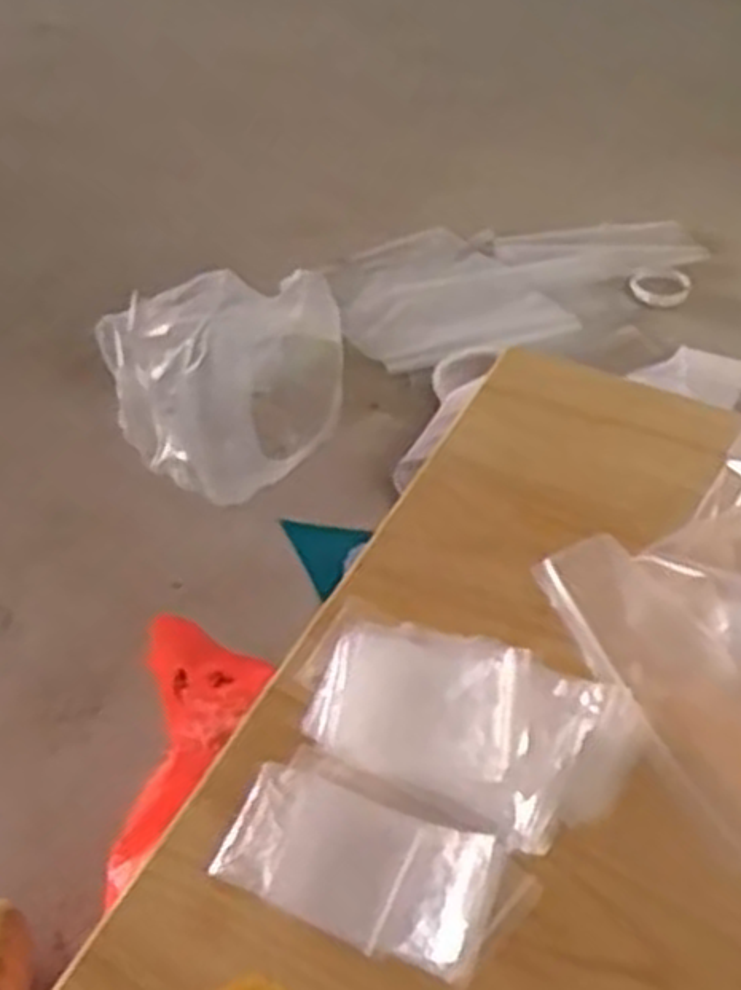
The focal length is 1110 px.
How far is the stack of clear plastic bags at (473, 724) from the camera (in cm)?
59.8
